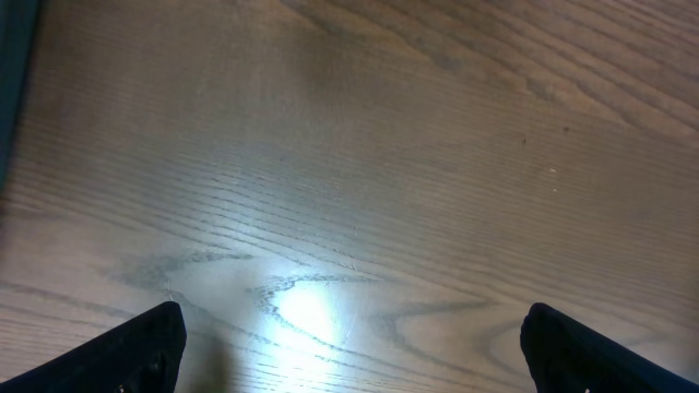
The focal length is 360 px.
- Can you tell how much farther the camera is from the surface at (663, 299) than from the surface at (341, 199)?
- 5.9 cm
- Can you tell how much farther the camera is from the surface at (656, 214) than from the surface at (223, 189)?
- 5.0 cm
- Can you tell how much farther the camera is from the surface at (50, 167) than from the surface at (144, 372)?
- 17.1 cm
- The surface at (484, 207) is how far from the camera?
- 30.0 cm
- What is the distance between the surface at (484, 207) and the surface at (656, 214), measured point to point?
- 16.9 cm
